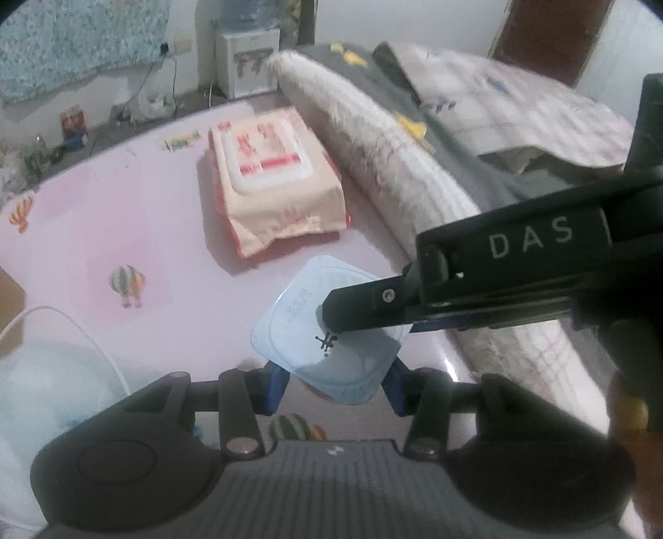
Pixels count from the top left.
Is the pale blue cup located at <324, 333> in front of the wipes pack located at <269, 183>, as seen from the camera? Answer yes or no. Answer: Yes.
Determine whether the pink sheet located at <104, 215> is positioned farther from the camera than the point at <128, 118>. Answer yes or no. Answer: No.
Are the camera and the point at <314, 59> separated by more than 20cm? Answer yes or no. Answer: Yes.
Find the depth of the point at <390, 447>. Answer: ~6.3cm.
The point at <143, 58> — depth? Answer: ~102.1cm.
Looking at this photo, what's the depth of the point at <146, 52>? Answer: ~100.2cm.
